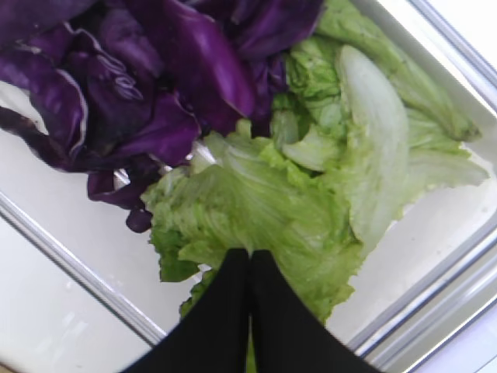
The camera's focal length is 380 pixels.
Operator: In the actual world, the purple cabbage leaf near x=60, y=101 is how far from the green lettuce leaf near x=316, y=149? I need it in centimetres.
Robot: Between the purple cabbage leaf near x=60, y=101 and the green lettuce leaf near x=316, y=149, the distance is 10 centimetres.
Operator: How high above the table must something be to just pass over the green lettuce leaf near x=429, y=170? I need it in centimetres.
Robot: The top of the green lettuce leaf near x=429, y=170 is 3 centimetres above the table.
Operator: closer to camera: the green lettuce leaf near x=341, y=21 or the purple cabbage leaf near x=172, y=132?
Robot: Of the green lettuce leaf near x=341, y=21 and the purple cabbage leaf near x=172, y=132, the camera is closer to the green lettuce leaf.
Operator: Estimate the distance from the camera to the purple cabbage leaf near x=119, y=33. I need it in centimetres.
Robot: The distance from the camera to the purple cabbage leaf near x=119, y=33 is 14 centimetres.
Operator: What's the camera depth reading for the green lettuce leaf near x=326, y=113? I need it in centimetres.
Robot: From the lens, the green lettuce leaf near x=326, y=113 is about 14 centimetres away.
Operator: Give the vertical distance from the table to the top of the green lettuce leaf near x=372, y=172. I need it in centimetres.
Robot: Measured up from the table, the highest point of the green lettuce leaf near x=372, y=172 is at 3 centimetres.
